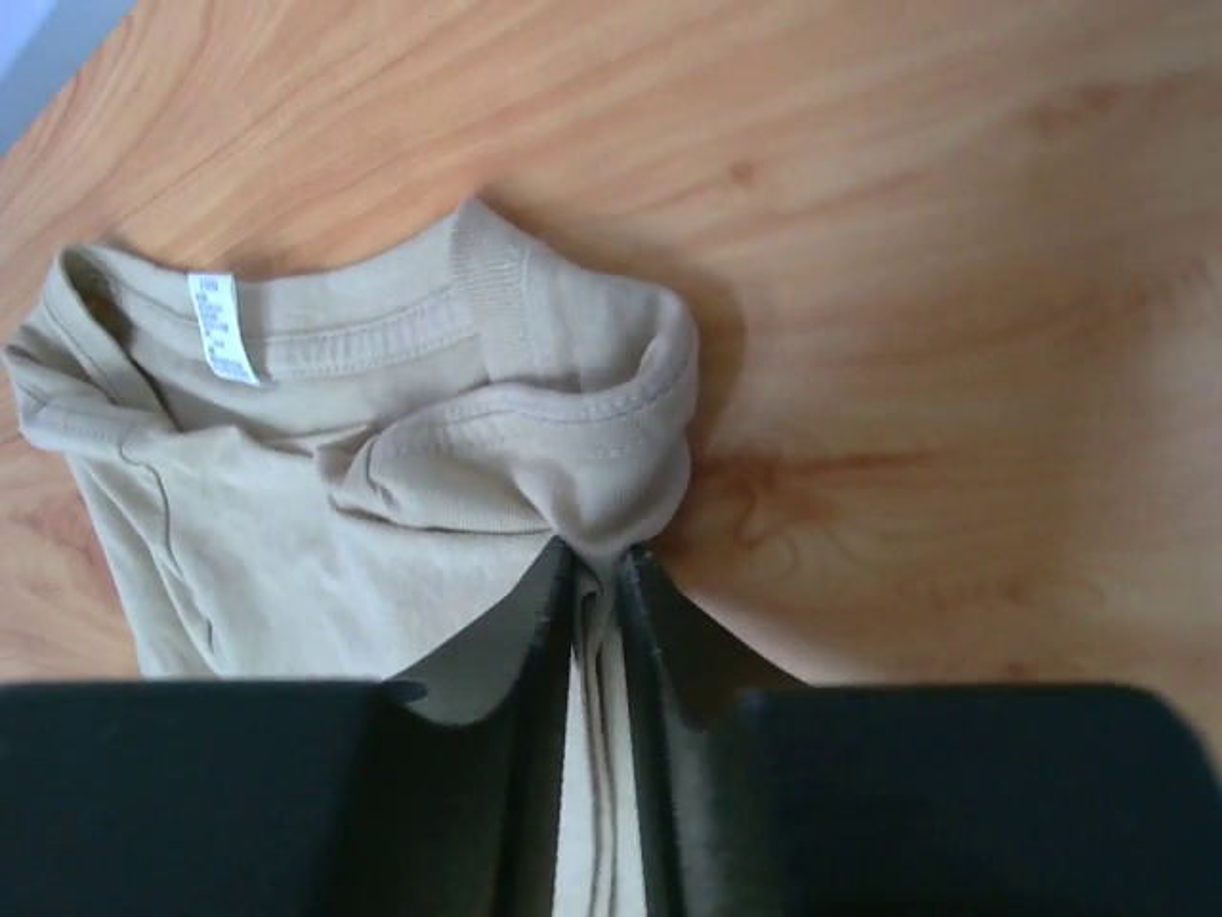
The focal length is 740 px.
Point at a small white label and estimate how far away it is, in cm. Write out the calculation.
Position in the image: (214, 291)
Edge pixels: (209, 273), (234, 381)
Apparent size = √((234 - 209)² + (381 - 273)²) = 111 px
Real size ≈ 2.9 cm
Distance from the camera = focal length · real size / apparent size = 740 · 2.9 / 111 = 19.3 cm
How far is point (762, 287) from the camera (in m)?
0.12
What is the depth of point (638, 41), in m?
0.12
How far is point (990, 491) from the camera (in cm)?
10.9
